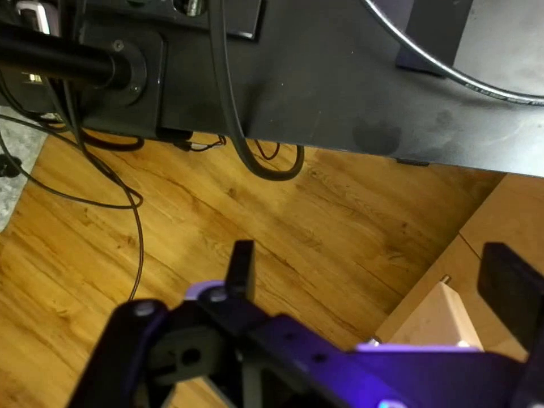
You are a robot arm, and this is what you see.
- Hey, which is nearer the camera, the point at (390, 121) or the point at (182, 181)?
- the point at (390, 121)
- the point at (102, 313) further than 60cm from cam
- yes
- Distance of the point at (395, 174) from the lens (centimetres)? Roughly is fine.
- 97cm
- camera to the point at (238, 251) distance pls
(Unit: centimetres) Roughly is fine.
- 14cm
